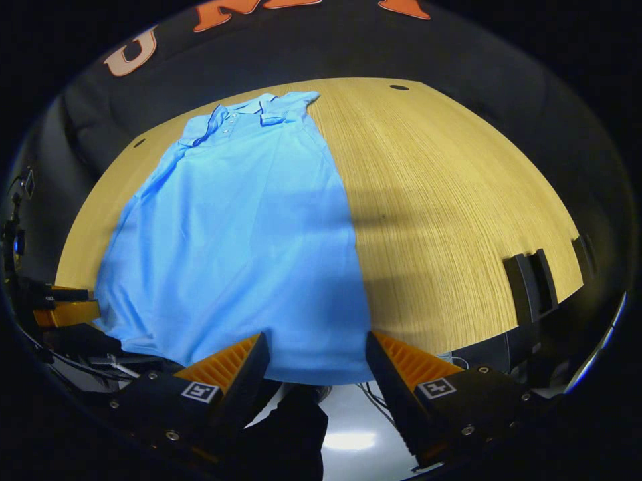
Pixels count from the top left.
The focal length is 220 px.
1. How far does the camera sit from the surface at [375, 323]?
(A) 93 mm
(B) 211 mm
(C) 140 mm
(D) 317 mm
C
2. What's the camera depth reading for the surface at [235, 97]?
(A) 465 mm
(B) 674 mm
A
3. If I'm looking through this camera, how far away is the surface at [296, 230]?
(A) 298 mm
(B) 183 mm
B
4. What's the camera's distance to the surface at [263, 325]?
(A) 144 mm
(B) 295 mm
A
